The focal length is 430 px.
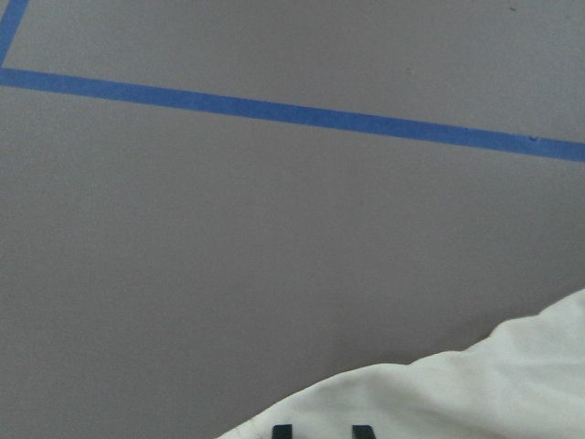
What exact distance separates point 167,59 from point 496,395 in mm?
208

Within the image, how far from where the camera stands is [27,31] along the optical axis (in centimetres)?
21.7

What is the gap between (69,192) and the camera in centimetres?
19.1

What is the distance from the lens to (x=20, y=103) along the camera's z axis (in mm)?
204

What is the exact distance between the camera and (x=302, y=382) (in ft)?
0.552

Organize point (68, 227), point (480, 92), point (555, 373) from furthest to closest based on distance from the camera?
point (480, 92)
point (68, 227)
point (555, 373)

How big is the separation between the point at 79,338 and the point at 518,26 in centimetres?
25.8

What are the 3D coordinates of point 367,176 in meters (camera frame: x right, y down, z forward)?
(0.034, -0.021, 0.195)

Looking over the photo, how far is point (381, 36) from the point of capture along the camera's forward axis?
0.716ft

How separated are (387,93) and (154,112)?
0.113 meters

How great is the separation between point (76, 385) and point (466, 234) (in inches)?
6.82

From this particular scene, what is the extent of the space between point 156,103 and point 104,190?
49 millimetres

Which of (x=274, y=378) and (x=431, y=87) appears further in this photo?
(x=431, y=87)

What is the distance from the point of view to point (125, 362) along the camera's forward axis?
17.0 cm

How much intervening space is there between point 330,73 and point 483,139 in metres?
0.080

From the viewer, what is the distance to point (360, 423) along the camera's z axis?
161mm

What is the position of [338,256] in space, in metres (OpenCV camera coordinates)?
(0.020, 0.015, 0.184)

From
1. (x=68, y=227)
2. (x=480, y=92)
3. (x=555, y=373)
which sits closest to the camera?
(x=555, y=373)

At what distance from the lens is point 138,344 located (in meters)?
0.172

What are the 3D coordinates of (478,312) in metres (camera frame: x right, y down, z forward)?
(0.077, 0.038, 0.177)

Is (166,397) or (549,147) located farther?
(549,147)

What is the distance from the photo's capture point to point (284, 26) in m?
0.220

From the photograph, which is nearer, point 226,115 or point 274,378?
point 274,378
